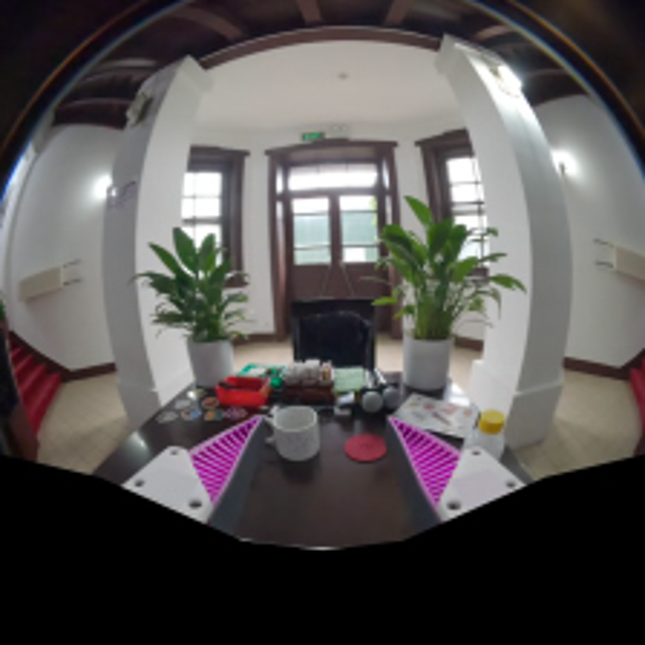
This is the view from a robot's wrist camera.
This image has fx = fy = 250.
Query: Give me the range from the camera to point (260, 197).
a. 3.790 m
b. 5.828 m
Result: a
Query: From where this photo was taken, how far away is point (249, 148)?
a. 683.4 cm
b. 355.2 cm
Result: b
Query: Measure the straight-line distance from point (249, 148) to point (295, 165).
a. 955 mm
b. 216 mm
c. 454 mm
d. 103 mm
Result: a
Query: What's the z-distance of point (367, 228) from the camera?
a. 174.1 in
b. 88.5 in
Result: a
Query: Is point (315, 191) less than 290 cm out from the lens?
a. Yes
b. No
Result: b
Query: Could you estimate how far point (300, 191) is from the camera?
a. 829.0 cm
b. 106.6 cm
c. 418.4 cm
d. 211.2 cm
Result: c
